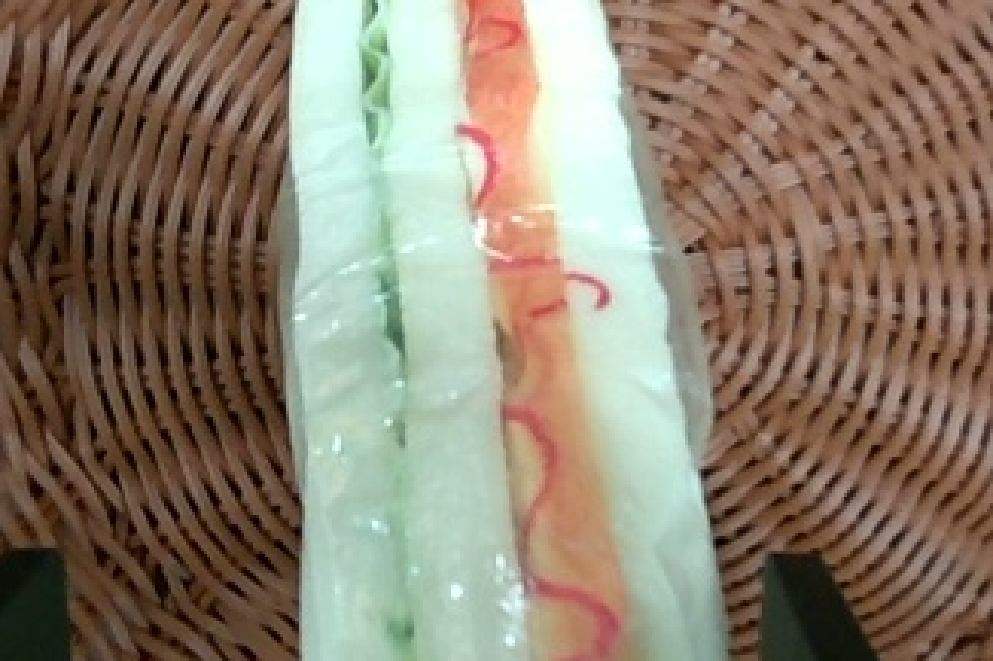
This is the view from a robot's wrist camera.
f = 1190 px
By how much should the gripper move forward to bring its tips level with the basket at (991, 150)? Use millimeters. Tell me briefly.
=> Around 77 millimeters forward.
In the end effector frame, what up/down move lines me up with the basket at (991, 150)? Use millimeters. Tell me briefly.
=> It's 49 millimeters up.
left/right + up/down from the tool axis to the sandwich at (488, 458)
Use millimeters. Reply in plain English.
=> 9 millimeters to the right and 24 millimeters up to line up with the sandwich at (488, 458).
how far left or right do the fingers have to go to be in line with the basket at (991, 150)
Use millimeters. Tell me briefly.
=> Estimate: 107 millimeters to the right.
